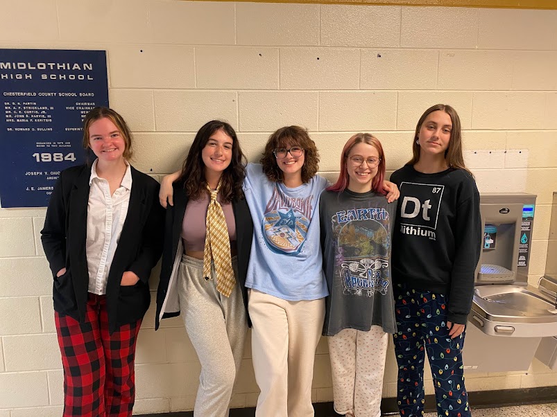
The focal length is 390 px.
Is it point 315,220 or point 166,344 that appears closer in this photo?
point 315,220

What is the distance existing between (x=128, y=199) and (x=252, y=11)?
3.64 ft

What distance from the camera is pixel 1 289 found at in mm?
2076

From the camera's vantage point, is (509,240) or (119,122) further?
(509,240)

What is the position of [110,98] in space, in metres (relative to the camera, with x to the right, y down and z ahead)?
(-0.84, -0.55, 1.98)

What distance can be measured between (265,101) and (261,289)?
96cm

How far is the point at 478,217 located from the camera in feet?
5.94

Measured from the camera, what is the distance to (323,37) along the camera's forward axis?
203cm

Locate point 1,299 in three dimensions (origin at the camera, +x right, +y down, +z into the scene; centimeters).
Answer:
(-146, 48, 208)

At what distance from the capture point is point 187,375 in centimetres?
224

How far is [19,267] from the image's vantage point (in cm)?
207

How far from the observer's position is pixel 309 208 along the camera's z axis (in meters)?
1.87

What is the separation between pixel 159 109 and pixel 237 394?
1644 mm

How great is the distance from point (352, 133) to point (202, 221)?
94 centimetres

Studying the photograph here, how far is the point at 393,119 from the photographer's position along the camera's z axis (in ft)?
7.03

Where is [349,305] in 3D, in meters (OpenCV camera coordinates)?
(0.34, 0.46, 1.86)

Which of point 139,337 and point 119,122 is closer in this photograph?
point 119,122

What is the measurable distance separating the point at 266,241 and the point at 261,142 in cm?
56

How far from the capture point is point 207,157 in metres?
1.79

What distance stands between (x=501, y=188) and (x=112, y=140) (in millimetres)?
2076

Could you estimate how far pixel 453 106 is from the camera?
2160mm
